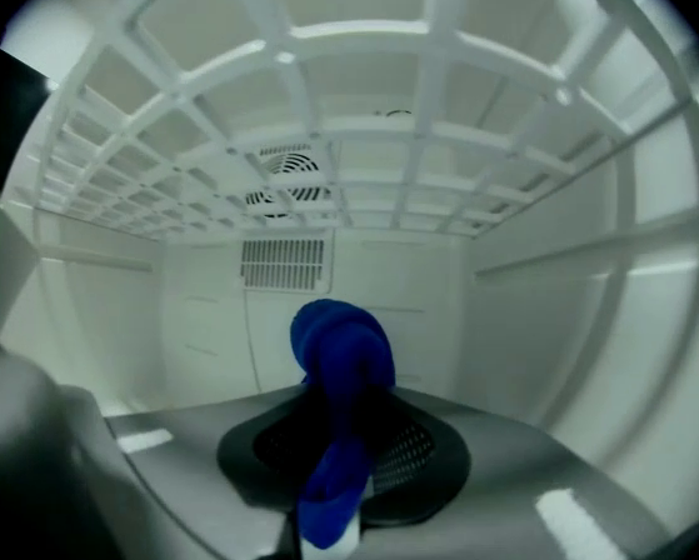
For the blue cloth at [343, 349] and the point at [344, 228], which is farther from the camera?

point at [344, 228]

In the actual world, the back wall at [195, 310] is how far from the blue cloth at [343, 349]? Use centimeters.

20.1

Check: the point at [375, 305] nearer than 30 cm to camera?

Yes

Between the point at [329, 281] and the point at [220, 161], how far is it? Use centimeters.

21.5

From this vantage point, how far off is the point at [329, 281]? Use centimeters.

17.3

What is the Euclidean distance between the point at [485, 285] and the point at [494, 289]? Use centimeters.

1.1

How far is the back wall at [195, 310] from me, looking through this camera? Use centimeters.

18.5

